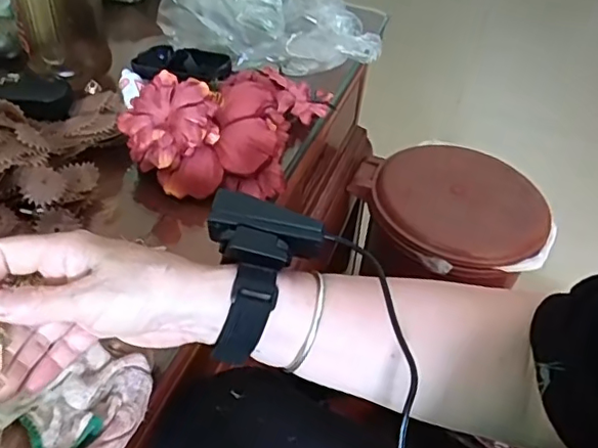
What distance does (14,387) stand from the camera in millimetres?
327

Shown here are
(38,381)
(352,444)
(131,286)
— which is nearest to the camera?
(131,286)

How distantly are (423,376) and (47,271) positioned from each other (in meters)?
0.225

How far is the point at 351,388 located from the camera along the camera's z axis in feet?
1.148

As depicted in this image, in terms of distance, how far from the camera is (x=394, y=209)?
0.832 metres

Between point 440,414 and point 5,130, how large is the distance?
1.282 ft

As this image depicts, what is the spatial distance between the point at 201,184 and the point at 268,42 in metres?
0.212

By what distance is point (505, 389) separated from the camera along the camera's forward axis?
1.102 ft

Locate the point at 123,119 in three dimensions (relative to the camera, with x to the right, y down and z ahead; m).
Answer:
(-0.157, -0.094, 0.509)

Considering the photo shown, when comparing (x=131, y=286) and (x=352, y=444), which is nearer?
(x=131, y=286)

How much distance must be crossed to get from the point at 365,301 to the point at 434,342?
0.045 m

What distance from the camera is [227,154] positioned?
495mm

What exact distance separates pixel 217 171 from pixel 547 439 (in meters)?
0.315

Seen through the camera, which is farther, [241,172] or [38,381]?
[241,172]

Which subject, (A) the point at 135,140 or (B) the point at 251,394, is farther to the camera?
(A) the point at 135,140

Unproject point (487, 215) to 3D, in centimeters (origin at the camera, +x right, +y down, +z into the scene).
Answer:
(26.4, -1.3, 82.1)

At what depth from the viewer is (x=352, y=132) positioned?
0.912m

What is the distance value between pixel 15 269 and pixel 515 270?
636 mm

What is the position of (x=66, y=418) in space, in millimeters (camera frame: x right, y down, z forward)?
(-138, 116, 343)

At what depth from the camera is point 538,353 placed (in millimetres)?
335

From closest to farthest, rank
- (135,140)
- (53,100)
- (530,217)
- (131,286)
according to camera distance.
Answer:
(131,286) < (135,140) < (53,100) < (530,217)

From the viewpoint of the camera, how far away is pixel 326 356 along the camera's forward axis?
1.117 feet

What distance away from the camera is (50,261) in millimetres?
327
